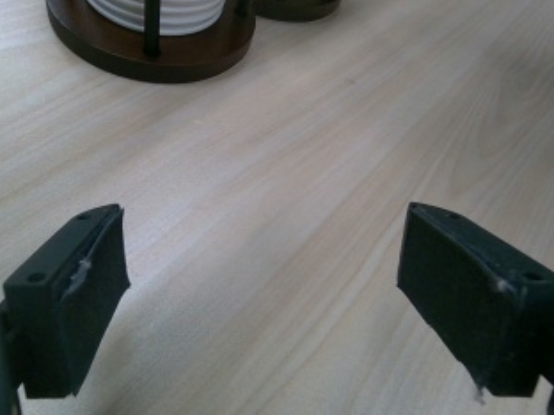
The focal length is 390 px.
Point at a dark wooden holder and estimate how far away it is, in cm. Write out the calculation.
Location: (190, 57)
Edges: (59, 36), (251, 36)
Size in the image = 251 - 59 = 192 px
Physical size ≈ 9.4 cm
Depth = focal length · physical size / size in the image = 390 · 9.4 / 192 = 19.1 cm
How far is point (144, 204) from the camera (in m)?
0.146
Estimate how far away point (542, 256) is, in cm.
17.9
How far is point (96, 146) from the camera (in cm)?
15.5
